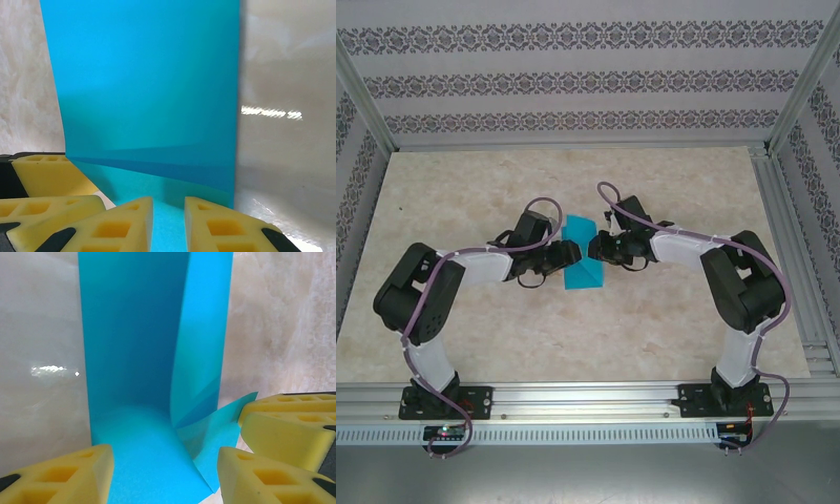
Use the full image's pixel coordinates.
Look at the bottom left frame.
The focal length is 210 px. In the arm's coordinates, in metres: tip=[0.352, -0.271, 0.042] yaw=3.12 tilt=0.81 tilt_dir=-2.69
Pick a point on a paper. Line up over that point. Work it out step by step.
Paper: pixel (131, 356)
Where the gripper would land: (133, 438)
Error right in the picture ≈ 0.000 m
Error up in the picture ≈ 0.044 m
Picture right, in the arm's axes = (cos(yaw), sin(yaw)) = (cos(3.12), sin(3.12)) = (-1.000, 0.022)
Picture up, in the arm's axes = (-sin(yaw), cos(yaw)) = (-0.022, -1.000)
Move = error right × picture right + error up × picture up = 0.000 × (-1.000, 0.022) + 0.044 × (-0.022, -1.000) = (-0.001, -0.044) m
Goal = tip + move = (0.352, -0.271) + (-0.001, -0.044) = (0.351, -0.315) m
Distance to move = √((-0.001)² + (-0.044)²) = 0.044 m
Lined up already (within 0.02 m)? 0.044 ≥ 0.02, so no
